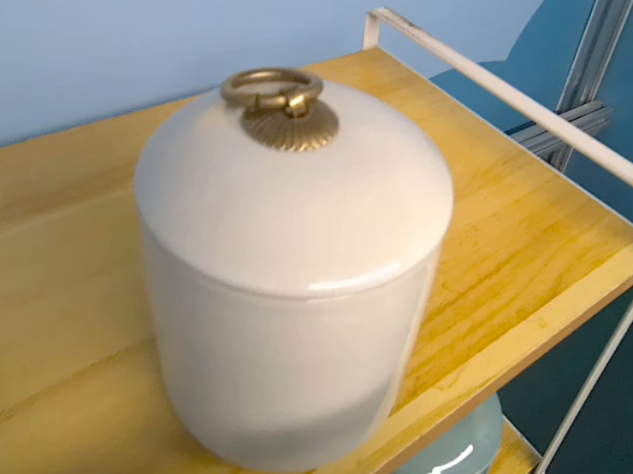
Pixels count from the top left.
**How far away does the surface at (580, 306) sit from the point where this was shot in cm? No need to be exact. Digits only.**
22

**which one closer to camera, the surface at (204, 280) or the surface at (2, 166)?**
surface at (204, 280)

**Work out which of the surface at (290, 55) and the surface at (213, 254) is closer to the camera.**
surface at (213, 254)

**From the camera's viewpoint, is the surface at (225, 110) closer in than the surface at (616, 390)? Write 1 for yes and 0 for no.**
1

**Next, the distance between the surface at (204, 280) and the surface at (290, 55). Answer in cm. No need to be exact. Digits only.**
42

